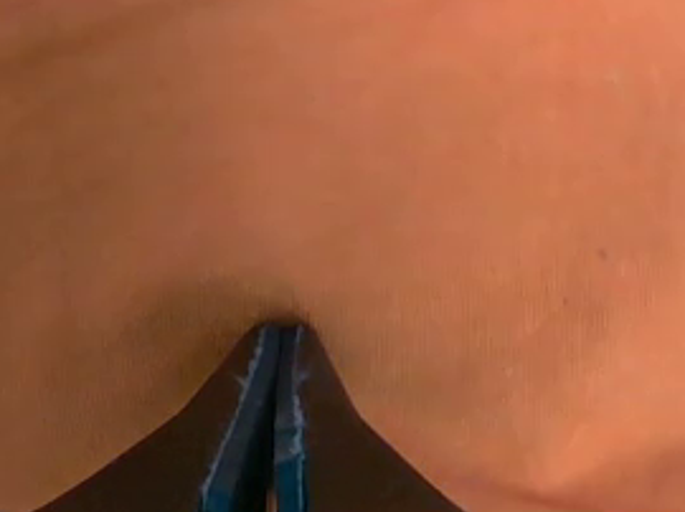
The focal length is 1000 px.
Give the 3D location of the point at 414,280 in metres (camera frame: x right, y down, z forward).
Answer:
(0.010, 0.003, 0.142)

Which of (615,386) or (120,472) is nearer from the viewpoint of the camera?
(120,472)

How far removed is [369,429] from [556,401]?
0.056m

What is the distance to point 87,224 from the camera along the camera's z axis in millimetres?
132

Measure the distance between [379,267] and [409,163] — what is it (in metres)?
0.015

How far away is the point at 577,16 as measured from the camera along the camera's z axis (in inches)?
5.30

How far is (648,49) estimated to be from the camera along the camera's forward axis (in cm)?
13.7

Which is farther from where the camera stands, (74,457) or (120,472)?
(74,457)

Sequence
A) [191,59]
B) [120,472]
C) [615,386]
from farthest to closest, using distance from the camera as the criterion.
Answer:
[615,386], [191,59], [120,472]

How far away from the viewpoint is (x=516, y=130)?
13.8 centimetres

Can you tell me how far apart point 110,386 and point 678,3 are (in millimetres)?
95

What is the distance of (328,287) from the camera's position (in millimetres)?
140

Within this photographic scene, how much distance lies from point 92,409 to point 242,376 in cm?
3.4

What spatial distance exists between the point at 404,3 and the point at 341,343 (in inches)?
1.90

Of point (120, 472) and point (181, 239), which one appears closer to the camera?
point (120, 472)

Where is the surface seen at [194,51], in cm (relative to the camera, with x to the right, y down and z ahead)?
(-1.9, -2.6, 12.7)

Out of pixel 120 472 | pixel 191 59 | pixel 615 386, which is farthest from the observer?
pixel 615 386

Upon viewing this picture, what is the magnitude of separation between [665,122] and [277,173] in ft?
0.181

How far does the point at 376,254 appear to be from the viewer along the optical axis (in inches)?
5.52

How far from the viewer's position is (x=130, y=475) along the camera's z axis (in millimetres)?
89

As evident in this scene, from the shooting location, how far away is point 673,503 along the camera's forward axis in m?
0.166

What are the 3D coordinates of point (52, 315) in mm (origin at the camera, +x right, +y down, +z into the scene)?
(-40, 8, 136)

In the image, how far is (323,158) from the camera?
135mm
